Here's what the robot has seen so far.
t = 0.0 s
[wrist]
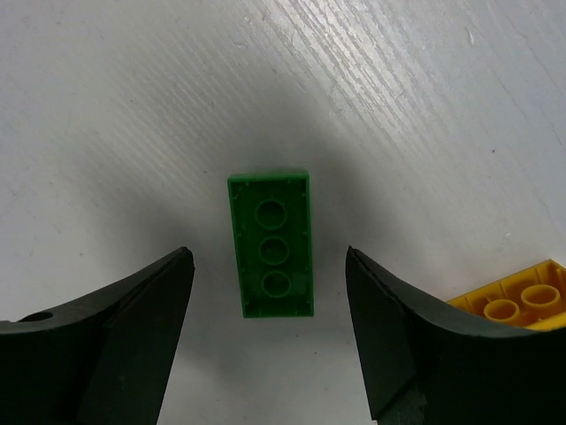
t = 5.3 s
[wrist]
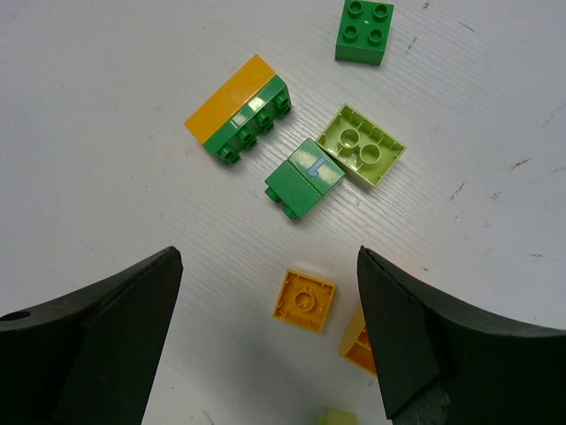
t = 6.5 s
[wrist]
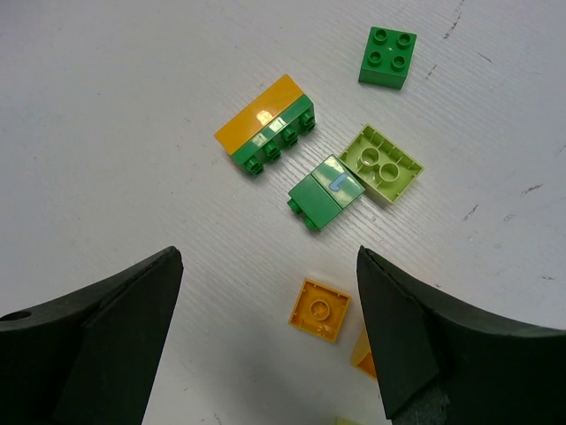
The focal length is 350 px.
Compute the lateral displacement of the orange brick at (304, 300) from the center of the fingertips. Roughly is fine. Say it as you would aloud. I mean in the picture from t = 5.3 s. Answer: twenty millimetres right
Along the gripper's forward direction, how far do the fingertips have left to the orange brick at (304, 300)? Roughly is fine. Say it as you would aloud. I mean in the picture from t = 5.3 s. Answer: eighteen millimetres
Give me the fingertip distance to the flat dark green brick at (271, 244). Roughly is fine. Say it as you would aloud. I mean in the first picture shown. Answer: six millimetres
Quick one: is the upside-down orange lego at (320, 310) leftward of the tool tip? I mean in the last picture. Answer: no
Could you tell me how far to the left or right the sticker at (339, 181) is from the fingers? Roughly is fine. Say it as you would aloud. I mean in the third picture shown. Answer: forty-one millimetres right
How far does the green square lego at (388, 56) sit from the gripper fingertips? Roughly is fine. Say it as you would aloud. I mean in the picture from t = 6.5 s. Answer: one hundred seventy-two millimetres
